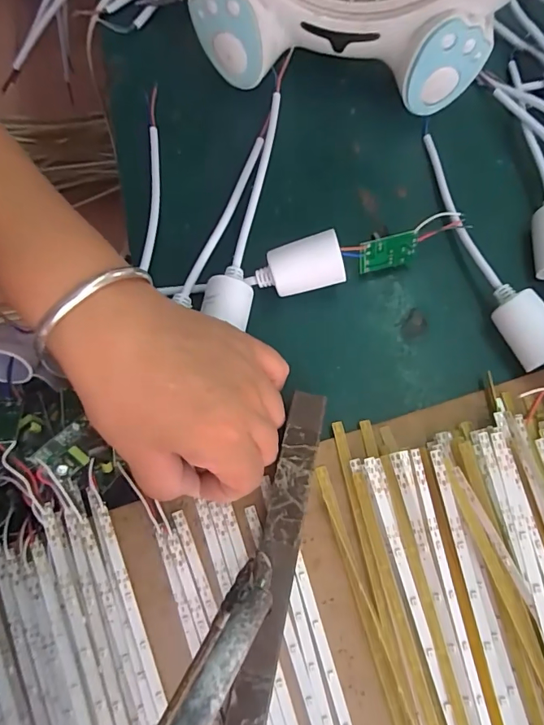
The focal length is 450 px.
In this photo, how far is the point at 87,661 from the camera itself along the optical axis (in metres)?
0.21

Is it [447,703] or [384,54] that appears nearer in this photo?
[447,703]

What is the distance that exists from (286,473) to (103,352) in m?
0.11

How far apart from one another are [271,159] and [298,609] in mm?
286

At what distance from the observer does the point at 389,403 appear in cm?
27.0

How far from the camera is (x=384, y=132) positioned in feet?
1.12

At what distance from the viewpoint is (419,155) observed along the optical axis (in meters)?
0.33

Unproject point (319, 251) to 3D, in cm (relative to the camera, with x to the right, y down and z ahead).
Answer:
(3.0, -6.4, 27.8)

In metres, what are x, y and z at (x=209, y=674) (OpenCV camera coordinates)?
(-0.022, 0.113, 0.152)

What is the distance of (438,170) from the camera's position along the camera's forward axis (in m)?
0.33

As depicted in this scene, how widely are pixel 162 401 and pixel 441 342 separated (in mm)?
184

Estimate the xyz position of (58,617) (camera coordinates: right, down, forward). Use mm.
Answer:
(-110, 134, 229)

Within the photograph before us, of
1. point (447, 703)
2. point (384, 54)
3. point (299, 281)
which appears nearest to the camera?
point (447, 703)

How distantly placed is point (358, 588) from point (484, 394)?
138mm

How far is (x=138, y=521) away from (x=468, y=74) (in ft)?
1.15

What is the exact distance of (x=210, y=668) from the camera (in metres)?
0.15

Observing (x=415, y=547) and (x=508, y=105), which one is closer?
(x=415, y=547)

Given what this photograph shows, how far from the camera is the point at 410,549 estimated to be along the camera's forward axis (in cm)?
22.6

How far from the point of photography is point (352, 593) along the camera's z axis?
0.23 meters

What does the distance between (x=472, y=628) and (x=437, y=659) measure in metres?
0.02

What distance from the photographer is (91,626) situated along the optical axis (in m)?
0.22

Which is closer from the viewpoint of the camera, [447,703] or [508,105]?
[447,703]

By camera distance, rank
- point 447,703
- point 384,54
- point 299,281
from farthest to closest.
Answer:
point 384,54 > point 299,281 > point 447,703
